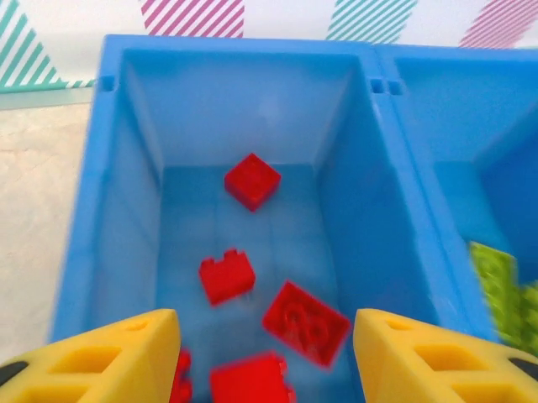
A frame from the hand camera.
am i left of the blue tray near [351, 228]
(yes/no) Yes.
Please estimate the fingertips' distance from the red lego near [253, 180]. The red lego near [253, 180] is 16.3 centimeters away.
What forward advance puts the fingertips level with the lime green lego near [496, 266]? Approximately 12.8 centimeters.
How far forward must the end effector still travel before its fingertips draw level with the blue tray near [351, 228]? Estimated 11.1 centimeters.
